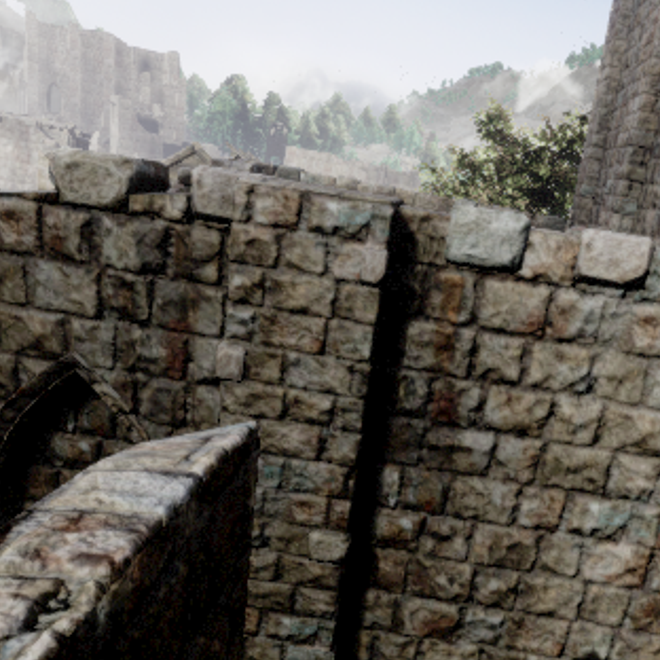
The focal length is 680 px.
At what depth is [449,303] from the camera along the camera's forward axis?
6.03 metres

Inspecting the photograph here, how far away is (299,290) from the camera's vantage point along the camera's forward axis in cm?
588

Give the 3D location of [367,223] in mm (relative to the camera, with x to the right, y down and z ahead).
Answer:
(334, -840, 5678)

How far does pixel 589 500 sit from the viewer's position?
614 centimetres

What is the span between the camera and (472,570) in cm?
648

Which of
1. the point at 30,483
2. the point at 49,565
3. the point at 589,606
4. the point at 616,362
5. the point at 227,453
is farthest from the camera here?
the point at 30,483

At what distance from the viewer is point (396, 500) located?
21.2 feet

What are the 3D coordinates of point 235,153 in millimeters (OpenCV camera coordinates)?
(-4159, -8064, 34099)

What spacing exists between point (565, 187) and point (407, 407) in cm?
2147

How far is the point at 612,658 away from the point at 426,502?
267cm

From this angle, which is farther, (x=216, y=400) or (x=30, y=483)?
(x=30, y=483)

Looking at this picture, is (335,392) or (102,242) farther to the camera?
(102,242)

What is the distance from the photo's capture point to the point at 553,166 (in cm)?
2441

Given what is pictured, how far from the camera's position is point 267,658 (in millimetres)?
6659

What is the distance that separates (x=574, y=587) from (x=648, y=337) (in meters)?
2.63

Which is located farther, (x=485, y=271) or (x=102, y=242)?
(x=102, y=242)

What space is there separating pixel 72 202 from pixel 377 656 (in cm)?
530

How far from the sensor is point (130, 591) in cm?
126

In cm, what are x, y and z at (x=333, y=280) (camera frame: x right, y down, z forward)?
(6, -39, 581)

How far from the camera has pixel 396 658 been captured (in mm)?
6817

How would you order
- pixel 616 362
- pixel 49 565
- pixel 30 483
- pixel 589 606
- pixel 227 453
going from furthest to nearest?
pixel 30 483, pixel 589 606, pixel 616 362, pixel 227 453, pixel 49 565

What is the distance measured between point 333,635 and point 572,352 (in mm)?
3638

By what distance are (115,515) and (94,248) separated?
17.9ft
